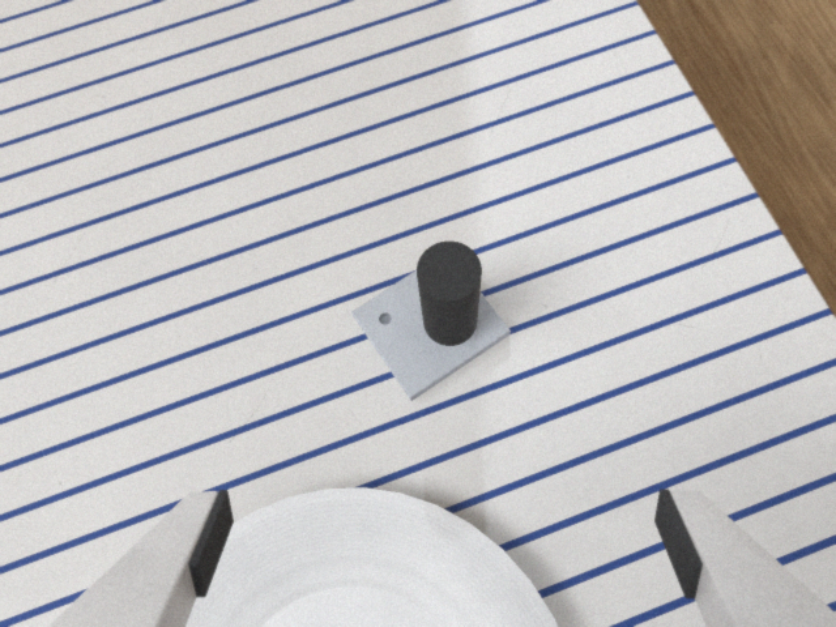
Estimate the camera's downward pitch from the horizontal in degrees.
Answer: ~70°
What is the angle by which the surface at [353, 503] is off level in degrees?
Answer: ~13°
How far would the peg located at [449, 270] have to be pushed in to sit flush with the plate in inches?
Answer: ~2.5 inches
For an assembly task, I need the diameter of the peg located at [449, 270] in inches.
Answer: ~1.1 inches
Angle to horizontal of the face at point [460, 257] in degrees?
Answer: ~0°
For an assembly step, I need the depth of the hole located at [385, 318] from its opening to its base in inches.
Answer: ~0.2 inches
